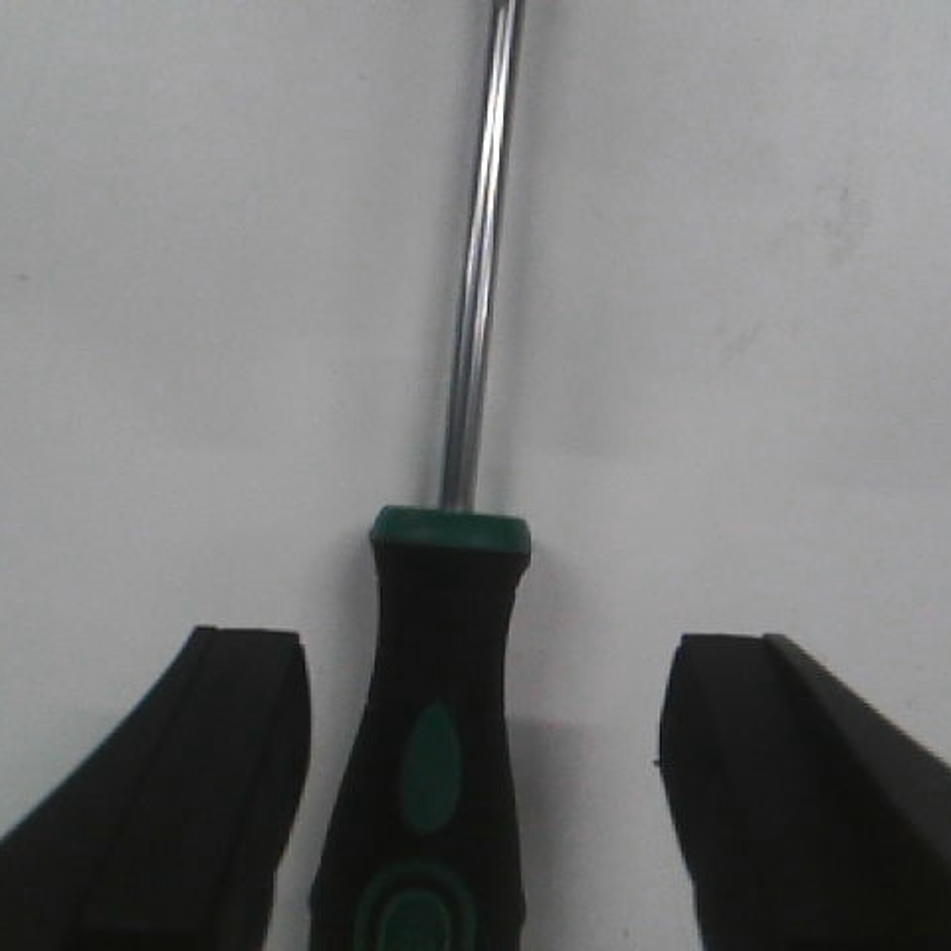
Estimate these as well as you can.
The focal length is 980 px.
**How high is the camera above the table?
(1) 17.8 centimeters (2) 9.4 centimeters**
1

